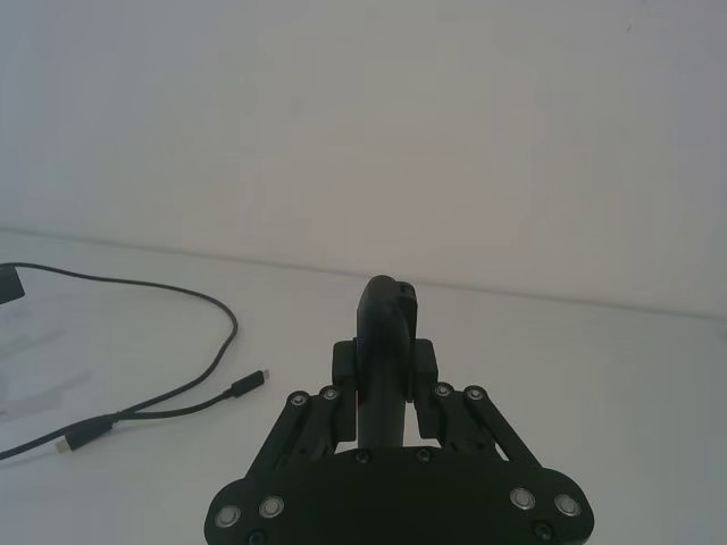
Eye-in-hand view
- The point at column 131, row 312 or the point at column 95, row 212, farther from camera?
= point at column 95, row 212
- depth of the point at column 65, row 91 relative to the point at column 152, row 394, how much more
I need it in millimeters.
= 210
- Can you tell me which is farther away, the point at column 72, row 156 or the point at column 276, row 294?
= point at column 72, row 156
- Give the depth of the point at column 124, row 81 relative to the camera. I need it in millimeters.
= 562
